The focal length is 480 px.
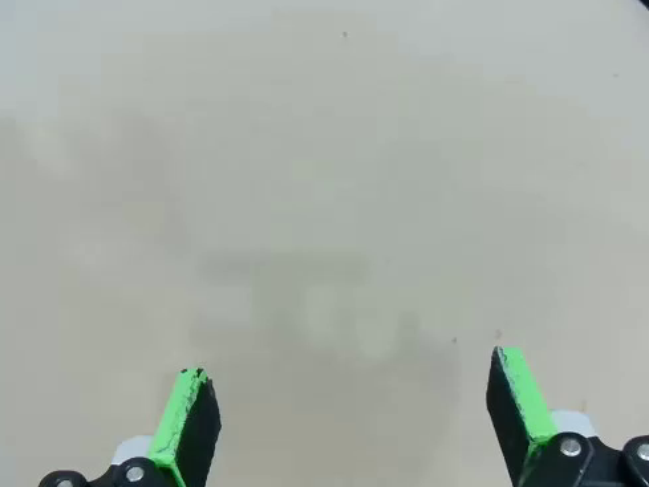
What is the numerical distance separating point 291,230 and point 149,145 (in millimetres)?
103

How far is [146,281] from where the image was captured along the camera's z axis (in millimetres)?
257

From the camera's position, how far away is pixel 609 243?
25.2 centimetres

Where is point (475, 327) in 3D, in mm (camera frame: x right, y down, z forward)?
(81, 44, 247)

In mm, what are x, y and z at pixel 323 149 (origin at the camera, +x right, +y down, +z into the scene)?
(-1, -54, 272)

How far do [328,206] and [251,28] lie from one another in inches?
5.20

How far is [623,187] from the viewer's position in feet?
0.849

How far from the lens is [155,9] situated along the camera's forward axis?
0.298 metres

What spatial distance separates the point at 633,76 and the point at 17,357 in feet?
1.457

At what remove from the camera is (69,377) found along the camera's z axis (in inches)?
9.64

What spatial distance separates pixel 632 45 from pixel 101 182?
376 millimetres

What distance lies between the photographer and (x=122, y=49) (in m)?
0.291

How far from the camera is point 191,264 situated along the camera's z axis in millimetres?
259

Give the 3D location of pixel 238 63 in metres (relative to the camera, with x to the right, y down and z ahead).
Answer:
(-0.054, -0.113, 0.286)

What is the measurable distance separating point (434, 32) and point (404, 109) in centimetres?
6.5

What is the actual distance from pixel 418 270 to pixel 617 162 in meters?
0.149

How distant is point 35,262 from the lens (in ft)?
0.854

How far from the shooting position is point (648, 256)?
9.75 inches
